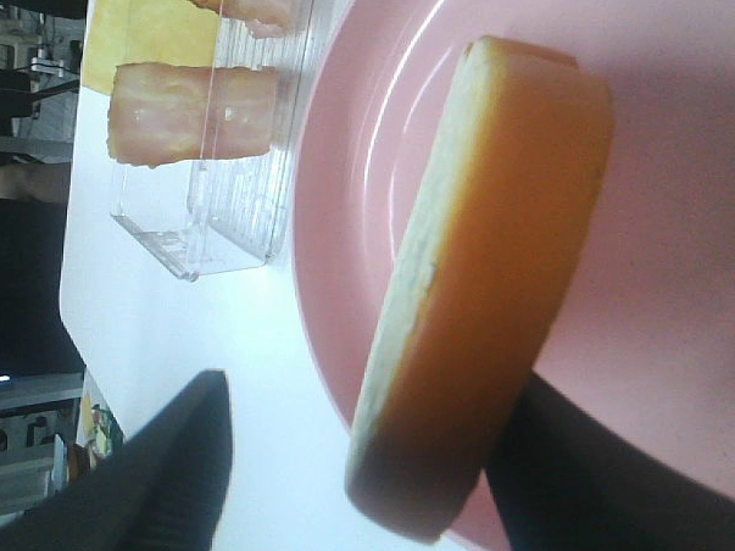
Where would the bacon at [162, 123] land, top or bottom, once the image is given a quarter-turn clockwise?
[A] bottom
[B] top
B
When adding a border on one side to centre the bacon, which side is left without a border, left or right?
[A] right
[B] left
A
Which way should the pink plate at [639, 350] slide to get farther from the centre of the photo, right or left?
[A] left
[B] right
B
